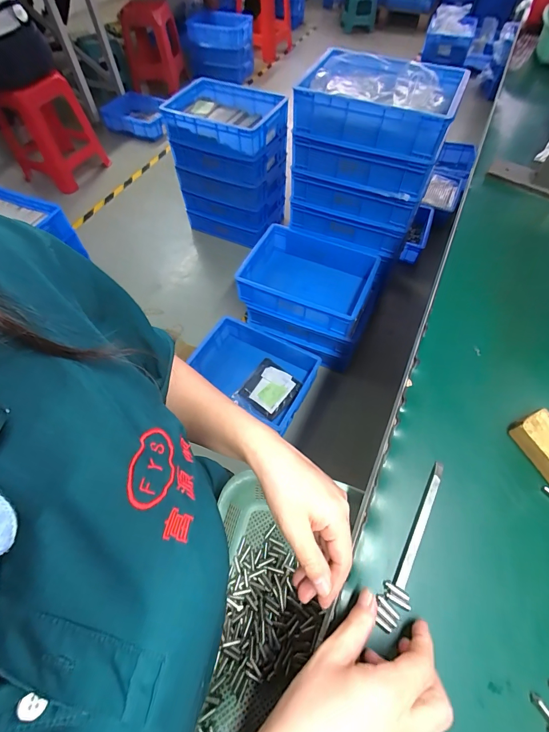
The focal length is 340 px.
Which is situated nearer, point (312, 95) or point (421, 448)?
point (421, 448)

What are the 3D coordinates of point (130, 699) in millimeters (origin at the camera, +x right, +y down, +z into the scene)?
(-69, 160, 162)

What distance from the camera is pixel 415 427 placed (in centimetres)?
36.0

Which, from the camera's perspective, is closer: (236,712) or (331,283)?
(236,712)

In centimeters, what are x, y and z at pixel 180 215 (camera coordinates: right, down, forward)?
(-52.9, -84.9, 190.3)

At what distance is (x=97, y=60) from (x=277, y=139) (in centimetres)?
164.6

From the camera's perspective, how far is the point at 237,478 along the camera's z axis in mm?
405

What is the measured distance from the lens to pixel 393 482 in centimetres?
32.8

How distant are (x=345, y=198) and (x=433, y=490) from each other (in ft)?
3.100

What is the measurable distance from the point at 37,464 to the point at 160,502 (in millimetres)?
68

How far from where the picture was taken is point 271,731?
211 millimetres

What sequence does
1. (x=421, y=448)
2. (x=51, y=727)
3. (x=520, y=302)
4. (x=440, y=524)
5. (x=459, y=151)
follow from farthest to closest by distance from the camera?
(x=459, y=151) → (x=520, y=302) → (x=421, y=448) → (x=440, y=524) → (x=51, y=727)

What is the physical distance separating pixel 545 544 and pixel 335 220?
1017 millimetres

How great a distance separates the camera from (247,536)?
436 mm

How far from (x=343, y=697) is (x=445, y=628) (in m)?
0.119

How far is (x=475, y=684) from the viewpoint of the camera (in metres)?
0.262

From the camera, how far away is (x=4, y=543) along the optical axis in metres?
0.122

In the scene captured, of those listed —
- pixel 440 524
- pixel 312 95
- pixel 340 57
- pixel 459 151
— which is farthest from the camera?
pixel 459 151

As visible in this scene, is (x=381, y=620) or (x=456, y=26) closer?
(x=381, y=620)

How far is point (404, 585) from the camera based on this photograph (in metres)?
0.290

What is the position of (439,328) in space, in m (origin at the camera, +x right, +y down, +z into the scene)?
(0.212, -0.048, 0.433)

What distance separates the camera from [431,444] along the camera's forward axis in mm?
352

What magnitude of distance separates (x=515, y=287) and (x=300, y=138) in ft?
2.441
